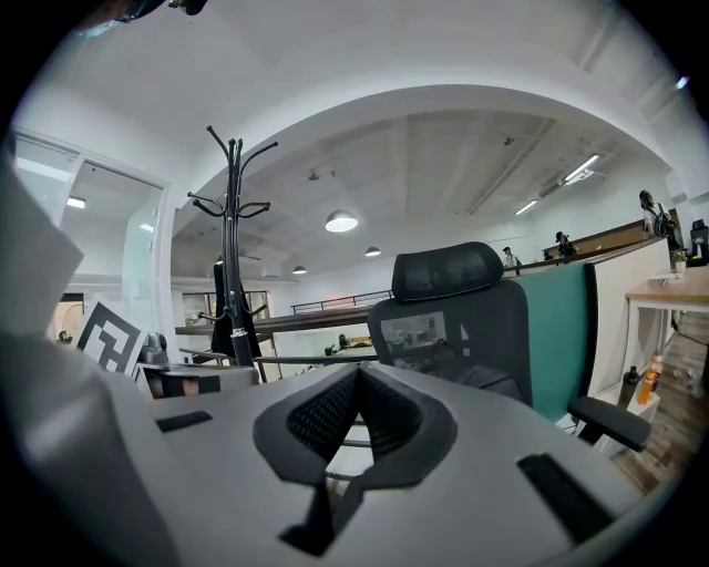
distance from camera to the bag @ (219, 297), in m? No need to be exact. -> 0.45 meters or so.
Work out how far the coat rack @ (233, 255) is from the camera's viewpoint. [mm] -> 451 millimeters.
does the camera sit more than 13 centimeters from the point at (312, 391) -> no
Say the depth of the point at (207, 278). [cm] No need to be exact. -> Roughly 338 centimeters.
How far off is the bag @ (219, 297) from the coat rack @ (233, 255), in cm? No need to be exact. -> Straight line: 15 centimeters.
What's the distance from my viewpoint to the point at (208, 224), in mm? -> 2877 millimeters or so.
